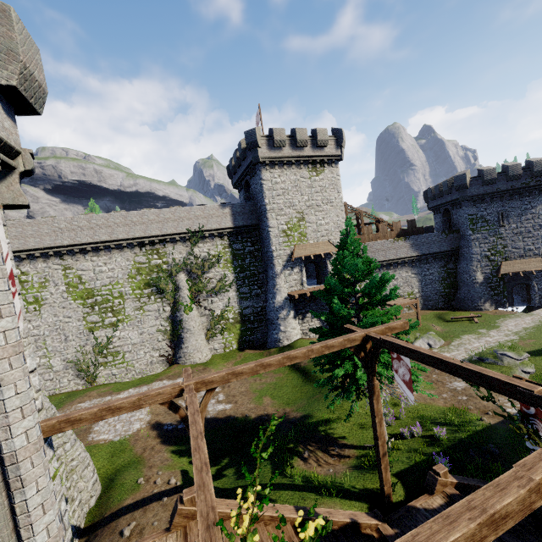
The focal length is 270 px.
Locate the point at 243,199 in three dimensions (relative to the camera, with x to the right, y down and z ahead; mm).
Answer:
(-3586, -9325, 35312)

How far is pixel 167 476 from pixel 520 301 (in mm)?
43847

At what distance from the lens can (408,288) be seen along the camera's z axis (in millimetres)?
35875

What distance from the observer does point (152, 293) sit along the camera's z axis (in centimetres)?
2772

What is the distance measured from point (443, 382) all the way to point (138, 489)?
1988cm

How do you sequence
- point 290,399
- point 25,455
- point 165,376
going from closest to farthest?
point 25,455 < point 290,399 < point 165,376

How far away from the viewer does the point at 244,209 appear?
3023 cm

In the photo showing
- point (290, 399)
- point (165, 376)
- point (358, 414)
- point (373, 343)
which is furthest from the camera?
point (165, 376)

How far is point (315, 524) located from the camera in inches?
122

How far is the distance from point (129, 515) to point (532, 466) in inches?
578

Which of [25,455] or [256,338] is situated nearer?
[25,455]

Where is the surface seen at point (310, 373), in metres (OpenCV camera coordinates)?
(3.29, 8.54, 22.67)

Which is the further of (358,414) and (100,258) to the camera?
(100,258)

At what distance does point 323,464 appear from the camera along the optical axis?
12.7 m

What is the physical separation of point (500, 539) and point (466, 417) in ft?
23.9

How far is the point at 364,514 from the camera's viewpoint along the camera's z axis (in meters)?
8.24

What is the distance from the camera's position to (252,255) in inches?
1227

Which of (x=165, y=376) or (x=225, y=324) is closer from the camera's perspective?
(x=165, y=376)

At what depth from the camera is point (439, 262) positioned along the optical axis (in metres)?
36.0

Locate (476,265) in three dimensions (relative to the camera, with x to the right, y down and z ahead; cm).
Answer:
(2562, -69, 3381)

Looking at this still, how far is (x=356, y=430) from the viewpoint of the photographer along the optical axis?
14953mm

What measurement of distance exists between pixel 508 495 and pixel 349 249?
1032cm

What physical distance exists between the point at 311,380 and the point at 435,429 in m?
9.66
